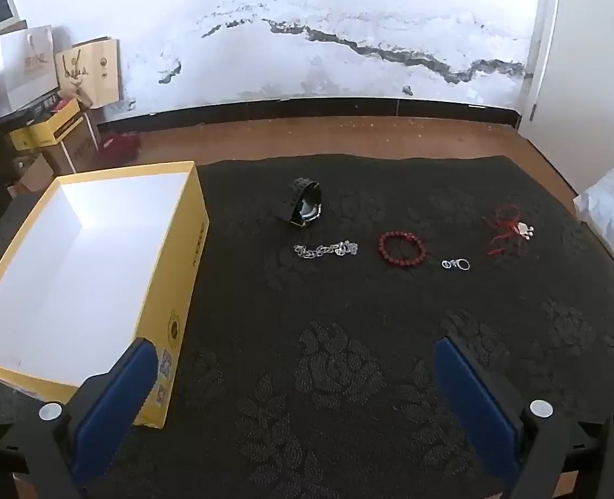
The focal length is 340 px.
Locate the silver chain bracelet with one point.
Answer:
(325, 250)

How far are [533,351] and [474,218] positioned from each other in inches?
9.39

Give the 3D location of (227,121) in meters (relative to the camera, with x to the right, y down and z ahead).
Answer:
(-0.412, -0.672, 1.656)

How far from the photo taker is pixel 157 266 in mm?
293

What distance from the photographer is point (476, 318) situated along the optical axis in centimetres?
37.6

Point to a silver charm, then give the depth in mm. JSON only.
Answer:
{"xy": [526, 231], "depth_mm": 477}

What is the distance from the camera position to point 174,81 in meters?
1.46

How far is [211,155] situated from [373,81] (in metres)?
0.89

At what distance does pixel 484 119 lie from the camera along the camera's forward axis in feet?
5.60

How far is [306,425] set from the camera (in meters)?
0.30

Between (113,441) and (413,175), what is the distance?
0.59 meters

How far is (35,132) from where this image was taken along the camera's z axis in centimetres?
99.3

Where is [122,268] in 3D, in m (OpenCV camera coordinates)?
(-0.255, 0.028, 0.422)

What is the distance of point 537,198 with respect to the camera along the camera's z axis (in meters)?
0.54

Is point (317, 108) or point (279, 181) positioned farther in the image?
point (317, 108)

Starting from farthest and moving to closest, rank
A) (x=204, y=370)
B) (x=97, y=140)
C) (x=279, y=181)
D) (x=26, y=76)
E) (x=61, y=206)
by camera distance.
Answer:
(x=97, y=140) > (x=26, y=76) > (x=279, y=181) > (x=61, y=206) > (x=204, y=370)

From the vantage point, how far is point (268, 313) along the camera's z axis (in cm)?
38.7

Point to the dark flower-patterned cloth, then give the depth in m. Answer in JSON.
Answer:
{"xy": [346, 381], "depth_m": 0.329}

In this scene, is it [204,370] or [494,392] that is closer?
[494,392]

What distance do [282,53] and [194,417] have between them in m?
1.58
